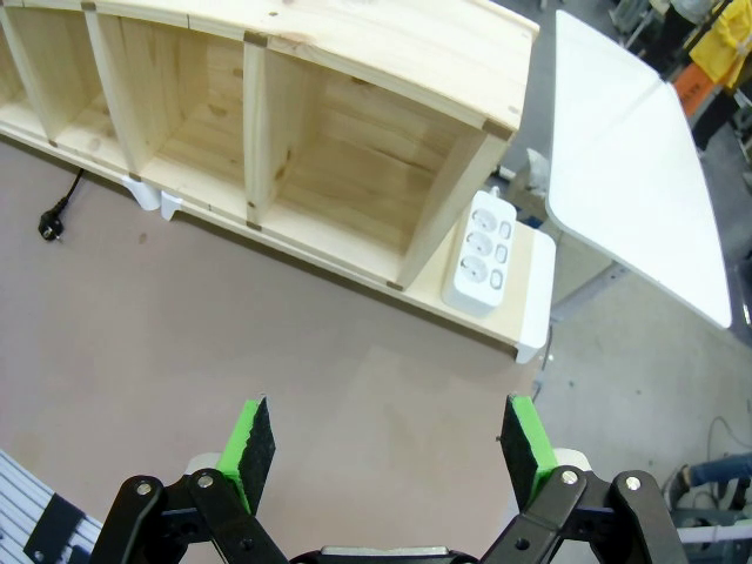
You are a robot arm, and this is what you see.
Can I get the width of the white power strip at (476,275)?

It's about 7.5 cm across.

